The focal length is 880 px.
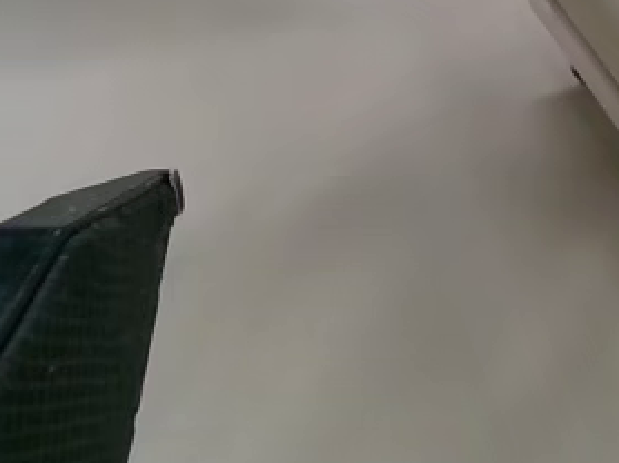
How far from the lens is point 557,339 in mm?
224

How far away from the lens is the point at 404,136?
0.273 meters

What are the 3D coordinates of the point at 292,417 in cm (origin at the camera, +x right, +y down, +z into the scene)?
(-0.3, 3.9, 19.2)

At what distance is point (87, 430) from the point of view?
81 mm

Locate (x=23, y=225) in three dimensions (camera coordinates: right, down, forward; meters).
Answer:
(-0.024, -0.001, 0.080)

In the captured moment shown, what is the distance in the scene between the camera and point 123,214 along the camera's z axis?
8.8 cm

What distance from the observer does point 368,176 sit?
257mm

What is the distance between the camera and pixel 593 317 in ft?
0.762

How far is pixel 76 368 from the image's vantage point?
0.257 feet

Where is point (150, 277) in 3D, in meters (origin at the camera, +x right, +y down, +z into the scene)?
(-0.016, 0.005, 0.096)

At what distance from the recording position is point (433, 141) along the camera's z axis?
27.4 centimetres

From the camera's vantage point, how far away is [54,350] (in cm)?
7.5
